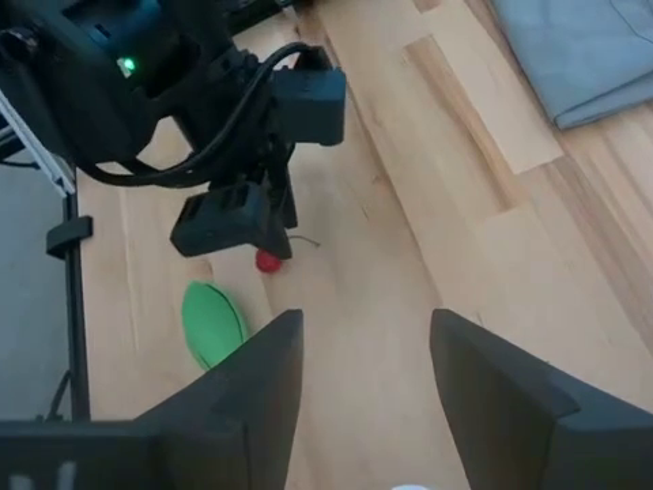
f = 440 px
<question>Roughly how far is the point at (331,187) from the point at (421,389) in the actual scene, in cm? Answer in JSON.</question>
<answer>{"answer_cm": 19.2}</answer>
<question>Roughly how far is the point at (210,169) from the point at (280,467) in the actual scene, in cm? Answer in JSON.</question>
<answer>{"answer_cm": 21.7}</answer>
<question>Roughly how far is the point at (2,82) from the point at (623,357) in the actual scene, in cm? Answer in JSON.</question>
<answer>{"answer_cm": 38.4}</answer>
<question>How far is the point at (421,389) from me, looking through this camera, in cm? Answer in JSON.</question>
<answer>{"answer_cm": 32.2}</answer>
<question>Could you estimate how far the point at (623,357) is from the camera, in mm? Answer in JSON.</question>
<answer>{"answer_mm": 290}</answer>
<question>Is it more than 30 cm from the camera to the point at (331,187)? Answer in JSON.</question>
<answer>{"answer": true}</answer>
